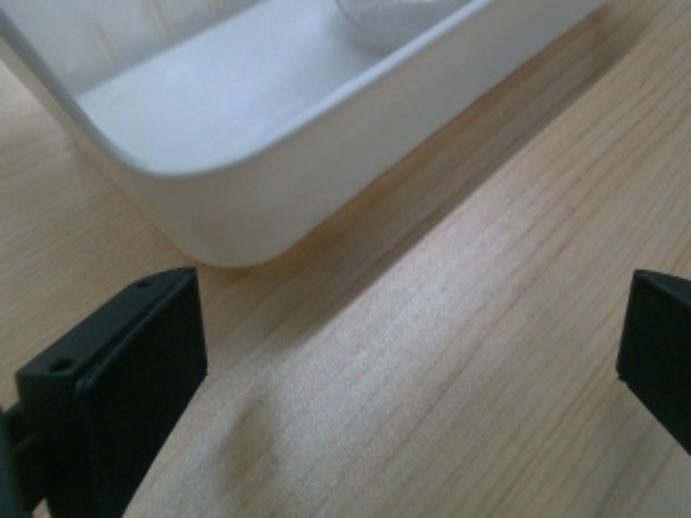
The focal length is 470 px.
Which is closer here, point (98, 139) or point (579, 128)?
point (98, 139)

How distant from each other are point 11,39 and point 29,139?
0.13 metres

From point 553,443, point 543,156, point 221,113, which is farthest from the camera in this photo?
point 221,113

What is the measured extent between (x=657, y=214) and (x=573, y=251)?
0.03 m

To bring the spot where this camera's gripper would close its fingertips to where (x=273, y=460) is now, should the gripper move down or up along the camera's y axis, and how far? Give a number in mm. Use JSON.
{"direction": "down", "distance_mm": 41}

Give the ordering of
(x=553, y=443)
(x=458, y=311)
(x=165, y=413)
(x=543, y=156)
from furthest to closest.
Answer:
1. (x=543, y=156)
2. (x=458, y=311)
3. (x=553, y=443)
4. (x=165, y=413)

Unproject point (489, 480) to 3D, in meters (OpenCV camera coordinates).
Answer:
(0.033, 0.051, 0.107)

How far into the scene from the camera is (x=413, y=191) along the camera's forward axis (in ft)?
0.51

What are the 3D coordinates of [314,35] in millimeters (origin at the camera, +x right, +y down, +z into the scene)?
(-13, -96, 202)

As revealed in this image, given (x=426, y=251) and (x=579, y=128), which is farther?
(x=579, y=128)

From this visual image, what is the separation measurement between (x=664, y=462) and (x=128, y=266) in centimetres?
15.4

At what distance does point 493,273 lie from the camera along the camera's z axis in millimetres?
136

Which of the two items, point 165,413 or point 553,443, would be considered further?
point 553,443

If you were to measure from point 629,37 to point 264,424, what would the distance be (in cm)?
21.0

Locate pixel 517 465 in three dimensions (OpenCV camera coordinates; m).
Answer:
(0.041, 0.049, 0.108)

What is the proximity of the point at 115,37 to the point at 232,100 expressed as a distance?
5.5 cm

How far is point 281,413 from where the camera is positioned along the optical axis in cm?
12.0

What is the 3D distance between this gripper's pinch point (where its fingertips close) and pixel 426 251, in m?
0.03

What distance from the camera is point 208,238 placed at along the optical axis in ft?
0.38

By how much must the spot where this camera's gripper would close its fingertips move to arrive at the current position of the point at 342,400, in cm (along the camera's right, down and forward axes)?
(-1.7, 2.9, 0.7)

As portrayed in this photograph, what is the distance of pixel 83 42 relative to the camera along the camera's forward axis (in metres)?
0.18

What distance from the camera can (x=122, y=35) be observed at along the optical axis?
192 mm

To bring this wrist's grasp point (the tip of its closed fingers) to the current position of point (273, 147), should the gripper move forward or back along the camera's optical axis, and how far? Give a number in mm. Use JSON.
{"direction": "back", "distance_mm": 17}

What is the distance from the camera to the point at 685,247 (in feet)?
0.45

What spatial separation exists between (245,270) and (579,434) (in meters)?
0.10

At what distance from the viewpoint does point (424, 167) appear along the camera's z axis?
0.526ft

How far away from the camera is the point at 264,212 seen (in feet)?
0.36
